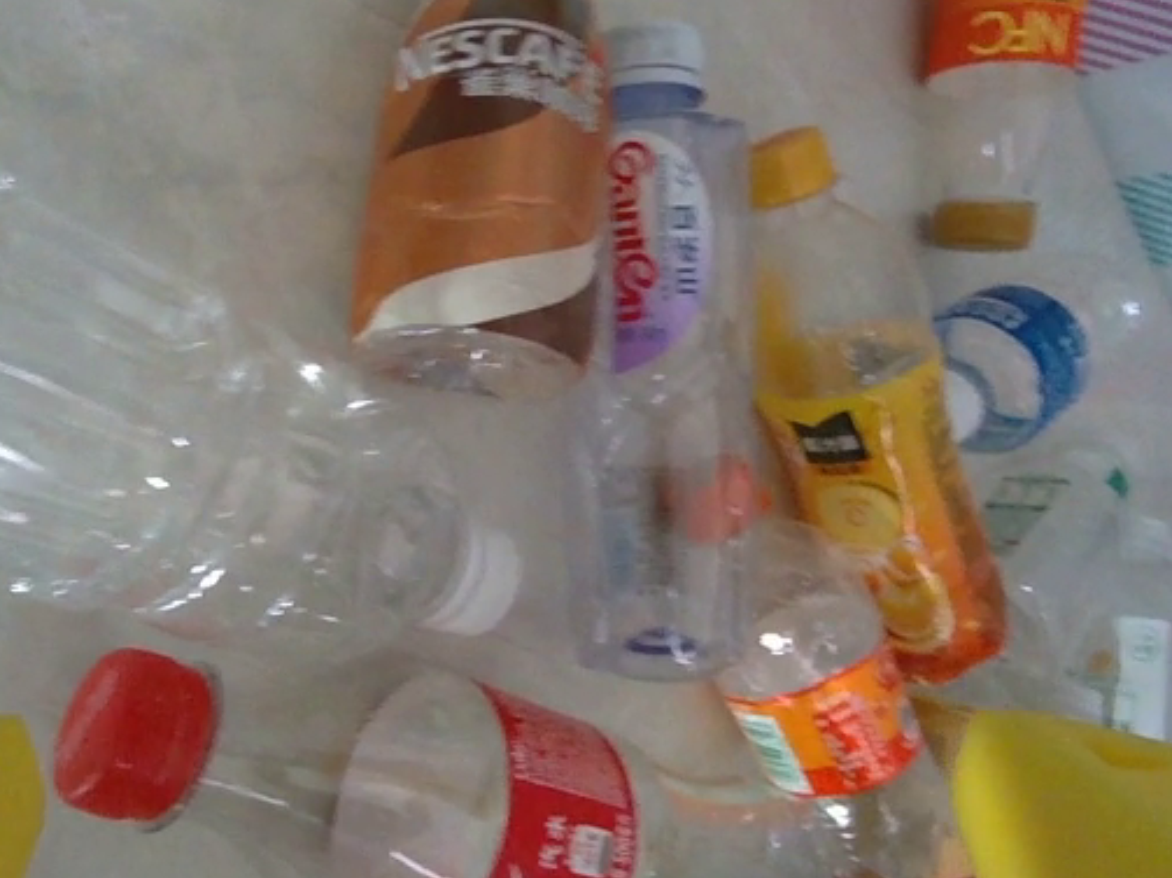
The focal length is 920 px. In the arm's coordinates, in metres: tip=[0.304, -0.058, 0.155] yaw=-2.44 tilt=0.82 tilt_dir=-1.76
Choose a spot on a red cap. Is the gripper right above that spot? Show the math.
Red cap: at (136, 732)
Spot straight below the gripper: (132, 610)
Gap right in the image ≈ -0.003 m
Gap up in the image ≈ -0.019 m
Image right, in the arm's axes = (cos(yaw), sin(yaw)) = (cos(-2.44), sin(-2.44)) = (-0.764, -0.645)
Image up, in the arm's axes = (-sin(yaw), cos(yaw)) = (0.645, -0.764)
Move = gap right * image right + gap up * image up = -0.003 * (-0.764, -0.645) + (-0.019) * (0.645, -0.764) = (-0.010, 0.016) m
Target = tip + move = (0.304, -0.058) + (-0.010, 0.016) = (0.294, -0.042) m
Distance to move = sqrt((-0.010)^2 + 0.016^2) = 0.019 m
Lined up (within 0.02 m)? 0.019 < 0.02, so yes
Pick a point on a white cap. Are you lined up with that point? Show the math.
White cap: at (648, 52)
Spot straight below the gripper: (132, 610)
Gap right in the image ≈ 0.134 m
Gap up in the image ≈ 0.138 m
Image right, in the arm's axes = (cos(yaw), sin(yaw)) = (cos(-2.44), sin(-2.44)) = (-0.764, -0.645)
Image up, in the arm's axes = (-sin(yaw), cos(yaw)) = (0.645, -0.764)
Move = gap right * image right + gap up * image up = 0.134 * (-0.764, -0.645) + 0.138 * (0.645, -0.764) = (-0.013, -0.192) m
Target = tip + move = (0.304, -0.058) + (-0.013, -0.192) = (0.291, -0.250) m
Distance to move = sqrt((-0.013)^2 + (-0.192)^2) = 0.192 m
Lined up (within 0.02 m)? 0.192 >= 0.02, so no
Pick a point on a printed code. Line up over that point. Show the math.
Printed code: at (777, 760)
Spot straight below the gripper: (132, 610)
Gap right in the image ≈ 0.209 m
Gap up in the image ≈ -0.076 m
Image right, in the arm's axes = (cos(yaw), sin(yaw)) = (cos(-2.44), sin(-2.44)) = (-0.764, -0.645)
Image up, in the arm's axes = (-sin(yaw), cos(yaw)) = (0.645, -0.764)
Move = gap right * image right + gap up * image up = 0.209 * (-0.764, -0.645) + (-0.076) * (0.645, -0.764) = (-0.209, -0.077) m
Target = tip + move = (0.304, -0.058) + (-0.209, -0.077) = (0.095, -0.135) m
Distance to move = sqrt((-0.209)^2 + (-0.077)^2) = 0.223 m
Lined up to begin with (within 0.02 m)? 0.223 >= 0.02, so no
